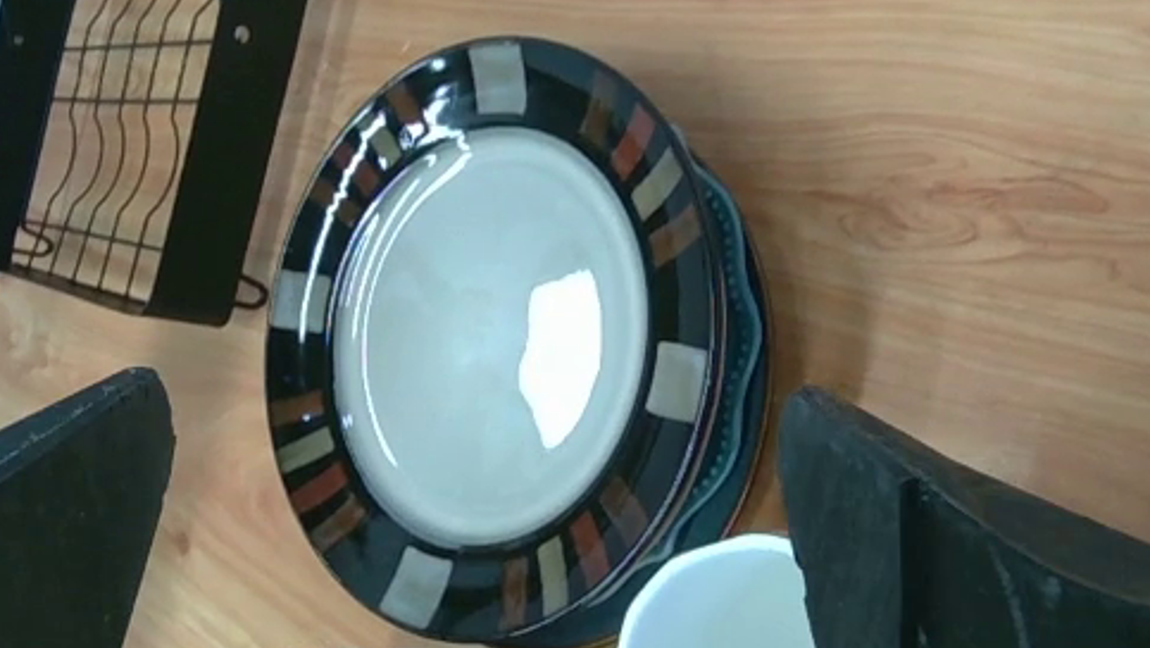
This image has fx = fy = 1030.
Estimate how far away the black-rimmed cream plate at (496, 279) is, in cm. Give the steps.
Actual size: about 21.9 cm
Edges: (492, 39), (492, 639)
Apparent size = 639 - 39 = 600 px
Distance from the camera = focal length * actual size / apparent size = 1030 * 21.9 / 600 = 37.6 cm
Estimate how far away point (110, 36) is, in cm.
74.8
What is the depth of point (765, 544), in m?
0.235
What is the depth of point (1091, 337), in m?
0.299
